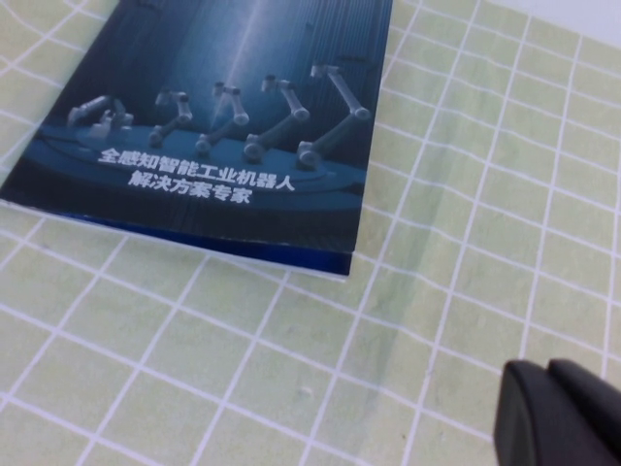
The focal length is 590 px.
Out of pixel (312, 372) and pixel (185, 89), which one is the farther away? Pixel (185, 89)
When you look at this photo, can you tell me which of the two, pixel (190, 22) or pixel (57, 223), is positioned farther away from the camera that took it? Pixel (190, 22)
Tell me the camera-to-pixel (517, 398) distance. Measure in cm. 10.5 cm
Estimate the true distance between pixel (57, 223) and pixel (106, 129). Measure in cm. 7.6 cm
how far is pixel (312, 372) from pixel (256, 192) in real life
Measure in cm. 12.2 cm
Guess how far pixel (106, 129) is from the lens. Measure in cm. 38.7 cm
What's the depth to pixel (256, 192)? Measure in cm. 37.5 cm
